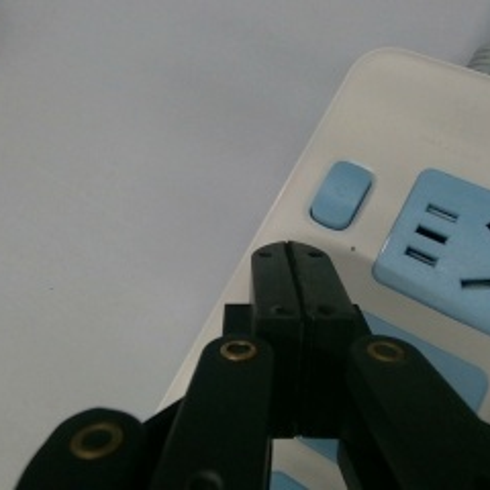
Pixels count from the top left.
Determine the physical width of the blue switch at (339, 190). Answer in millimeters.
Around 11 millimeters, I'd say.
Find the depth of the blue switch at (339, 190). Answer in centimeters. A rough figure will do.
The blue switch at (339, 190) sits about 12 centimeters away.
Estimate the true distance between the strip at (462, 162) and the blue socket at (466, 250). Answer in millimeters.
Just about 23 millimeters.
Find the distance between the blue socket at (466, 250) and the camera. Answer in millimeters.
Looks like 106 millimeters.
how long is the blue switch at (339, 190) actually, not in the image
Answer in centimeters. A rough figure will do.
I make the blue switch at (339, 190) about 2 centimeters.
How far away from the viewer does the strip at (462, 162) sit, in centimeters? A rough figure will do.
Somewhere near 11 centimeters.
